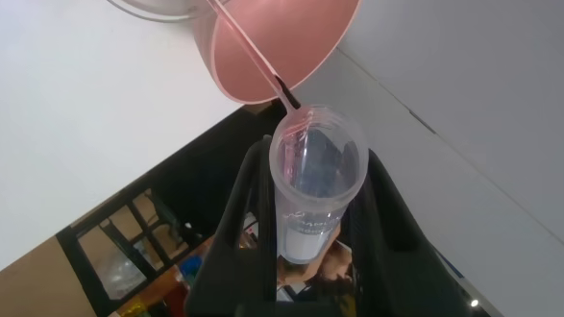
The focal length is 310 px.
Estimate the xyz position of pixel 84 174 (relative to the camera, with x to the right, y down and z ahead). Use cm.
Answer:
(-19.6, 1.6, 30.8)

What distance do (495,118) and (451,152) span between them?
89 mm

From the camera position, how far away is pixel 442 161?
42.1cm

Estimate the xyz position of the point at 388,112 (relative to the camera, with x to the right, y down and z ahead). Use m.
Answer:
(0.155, -0.066, 0.452)

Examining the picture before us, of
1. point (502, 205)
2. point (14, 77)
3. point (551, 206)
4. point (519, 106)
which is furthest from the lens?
point (502, 205)

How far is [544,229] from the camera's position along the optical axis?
1.135ft

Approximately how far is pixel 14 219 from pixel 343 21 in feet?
1.171

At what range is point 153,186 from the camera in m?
0.896

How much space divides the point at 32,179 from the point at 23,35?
13.8 centimetres

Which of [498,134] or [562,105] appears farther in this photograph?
[498,134]

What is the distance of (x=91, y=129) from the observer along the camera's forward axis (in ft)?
0.897

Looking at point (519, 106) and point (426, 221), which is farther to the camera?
point (426, 221)

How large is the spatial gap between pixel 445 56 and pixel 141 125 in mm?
313

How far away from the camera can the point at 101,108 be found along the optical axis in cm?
26.4

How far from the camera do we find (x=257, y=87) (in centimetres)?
28.3

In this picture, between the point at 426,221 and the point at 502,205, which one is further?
the point at 426,221

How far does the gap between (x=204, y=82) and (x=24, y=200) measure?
0.651ft

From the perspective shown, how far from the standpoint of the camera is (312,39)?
0.977 feet

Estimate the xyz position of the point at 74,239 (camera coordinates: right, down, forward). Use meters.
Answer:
(-0.527, 0.206, 0.784)

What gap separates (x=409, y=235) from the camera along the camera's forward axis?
8.4 cm

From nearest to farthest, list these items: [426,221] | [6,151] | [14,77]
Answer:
[14,77], [6,151], [426,221]

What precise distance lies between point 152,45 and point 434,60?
277 millimetres

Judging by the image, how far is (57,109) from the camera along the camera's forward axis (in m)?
0.238
